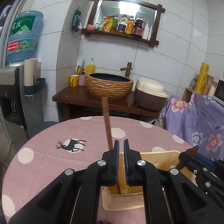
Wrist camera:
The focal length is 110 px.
Of the rice cooker @ [149, 94] and the pink polka-dot table @ [52, 155], which one is farther from the camera? Answer: The more distant is the rice cooker.
Quick sanity check: the woven basin @ [109, 85] more than 0.3m out from the camera? Answer yes or no. Answer: yes
From the camera, how far is point [132, 90]? Answer: 1.037m from the camera.
